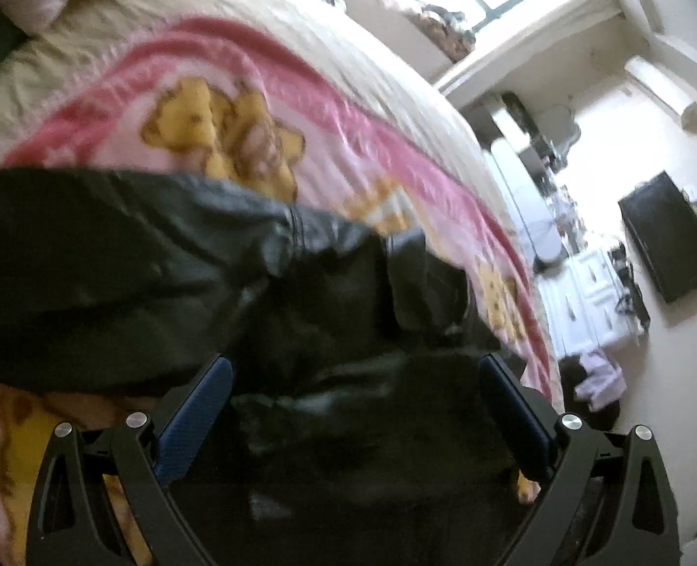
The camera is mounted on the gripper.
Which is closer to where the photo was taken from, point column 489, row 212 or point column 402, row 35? Point column 489, row 212.
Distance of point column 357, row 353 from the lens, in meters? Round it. 0.27 metres.
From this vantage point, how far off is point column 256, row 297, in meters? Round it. 0.20 metres.
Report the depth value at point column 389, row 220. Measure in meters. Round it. 0.42 metres.
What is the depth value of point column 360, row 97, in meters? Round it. 0.58 metres.
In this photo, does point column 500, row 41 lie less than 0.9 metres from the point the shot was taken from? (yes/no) No.
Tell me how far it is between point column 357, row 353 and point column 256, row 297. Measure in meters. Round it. 0.11 metres.
